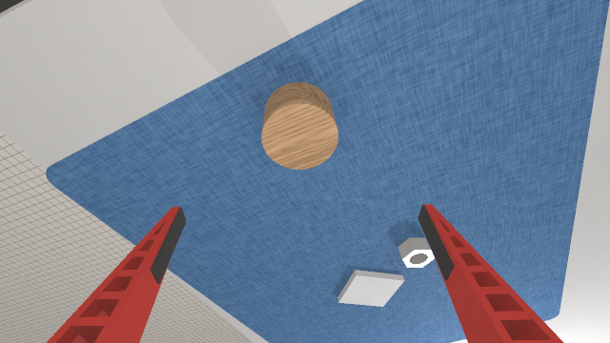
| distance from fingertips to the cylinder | 84 mm |
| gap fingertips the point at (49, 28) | 200 mm |
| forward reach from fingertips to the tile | 122 mm |
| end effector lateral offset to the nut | Right 123 mm |
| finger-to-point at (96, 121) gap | 194 mm |
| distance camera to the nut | 318 mm |
